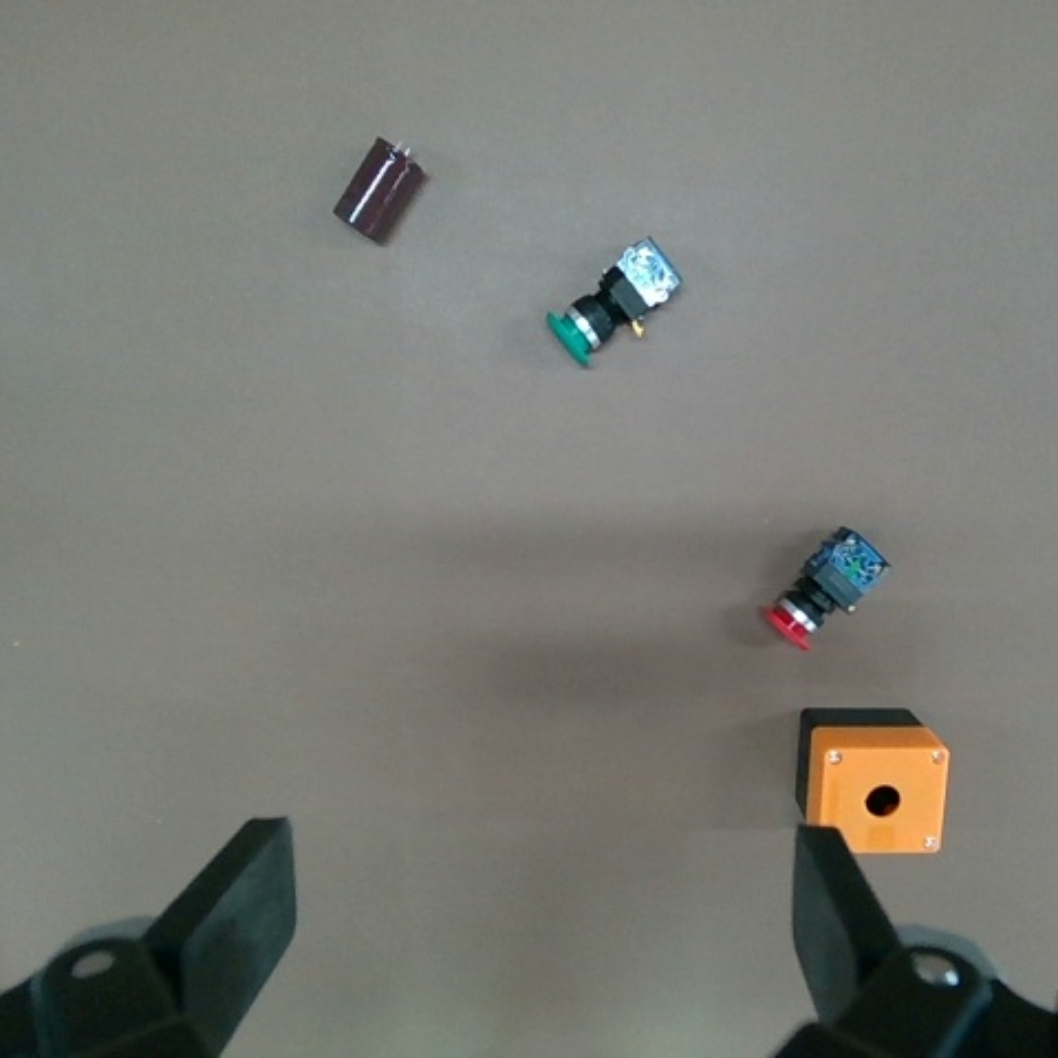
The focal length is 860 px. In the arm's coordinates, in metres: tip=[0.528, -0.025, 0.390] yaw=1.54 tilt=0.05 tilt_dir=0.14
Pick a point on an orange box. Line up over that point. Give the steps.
Orange box: at (873, 770)
Where the gripper would land: (579, 527)
Error right in the picture ≈ 0.179 m
Error up in the picture ≈ -0.147 m
Picture right, in the arm's axes = (cos(yaw), sin(yaw)) = (cos(1.54), sin(1.54)) = (0.031, 1.000)
Picture up, in the arm's axes = (-sin(yaw), cos(yaw)) = (-1.000, 0.031)
Move = error right × picture right + error up × picture up = 0.179 × (0.031, 1.000) + (-0.147) × (-1.000, 0.031) = (0.153, 0.174) m
Target = tip + move = (0.528, -0.025) + (0.153, 0.174) = (0.681, 0.149) m
Length of the move = √(0.153² + 0.174²) = 0.232 m
Lined up to begin with (within 0.02 m)? 0.232 ≥ 0.02, so no
